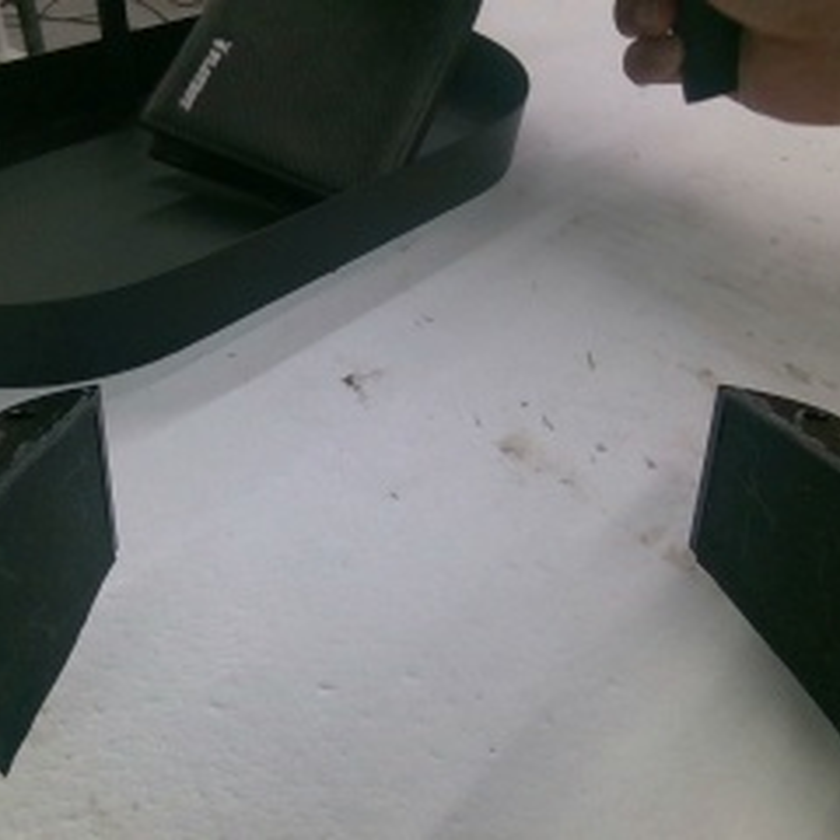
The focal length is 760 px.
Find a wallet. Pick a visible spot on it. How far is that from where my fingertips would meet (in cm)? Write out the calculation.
Where the fingertips would meet: pixel (405, 463), depth ~ 11.2 cm
Wallet: pixel (323, 82), depth ~ 27.7 cm
Ahead = object depth - fingertip depth = 27.7 - 11.2 = 16.5 cm
Right of the fingertips ~ -1.4 cm
Down from the fingertips ~ -13.0 cm
Straight-line distance = sqrt(ahead**2 + right**2 + down**2) = sqrt(16.5**2 + (-1.4)**2 + (-13.0)**2) = 21.1 cm
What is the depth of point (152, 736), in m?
0.149
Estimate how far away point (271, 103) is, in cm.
27.6
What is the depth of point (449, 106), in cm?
36.4
